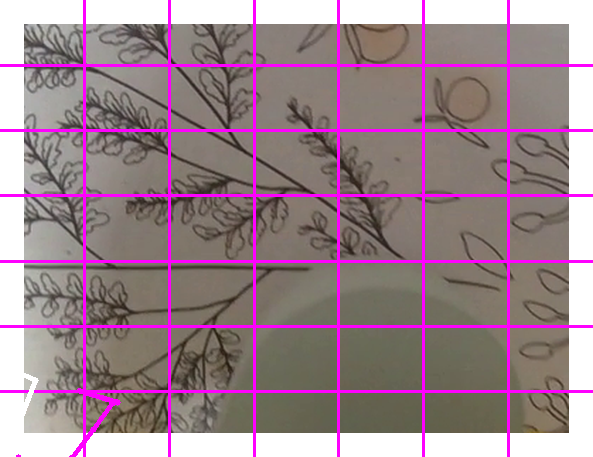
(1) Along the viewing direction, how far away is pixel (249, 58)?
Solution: It's about 87 mm away.
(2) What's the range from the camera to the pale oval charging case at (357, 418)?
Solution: Around 69 mm.
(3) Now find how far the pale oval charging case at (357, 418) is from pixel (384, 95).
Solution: About 49 mm.
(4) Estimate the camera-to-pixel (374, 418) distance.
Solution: It's about 69 mm away.
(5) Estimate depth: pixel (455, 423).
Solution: I'd estimate 69 mm.
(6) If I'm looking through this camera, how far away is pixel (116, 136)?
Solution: 90 mm, roughly.
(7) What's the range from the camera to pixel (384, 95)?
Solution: It's about 87 mm away.
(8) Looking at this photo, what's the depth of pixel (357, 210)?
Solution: Looks like 91 mm.
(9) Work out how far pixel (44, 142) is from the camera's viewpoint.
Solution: Roughly 91 mm from the viewpoint.
